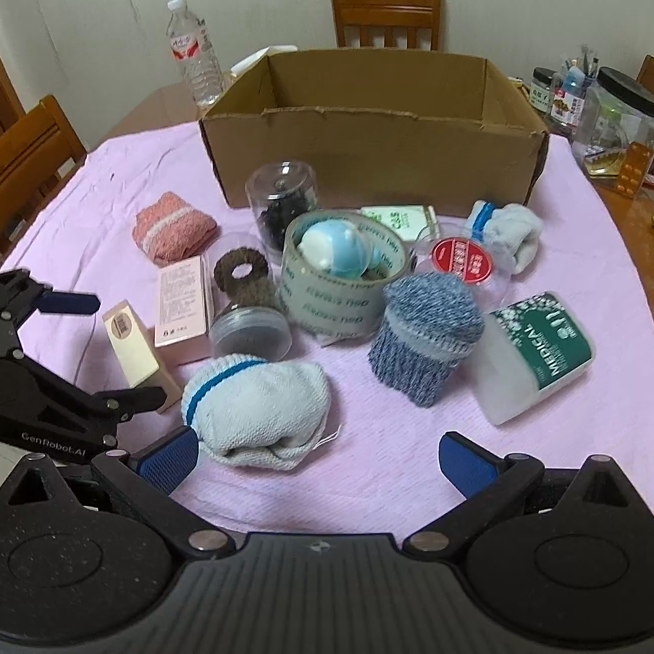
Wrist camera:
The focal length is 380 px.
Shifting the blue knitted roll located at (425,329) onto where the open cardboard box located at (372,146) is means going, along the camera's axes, 0.01m to the left, 0.15m up and 0.08m forward.
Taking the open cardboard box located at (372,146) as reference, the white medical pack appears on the right side in the photo.
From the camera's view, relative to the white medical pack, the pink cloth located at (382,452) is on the left.
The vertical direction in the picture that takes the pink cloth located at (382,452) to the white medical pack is up.
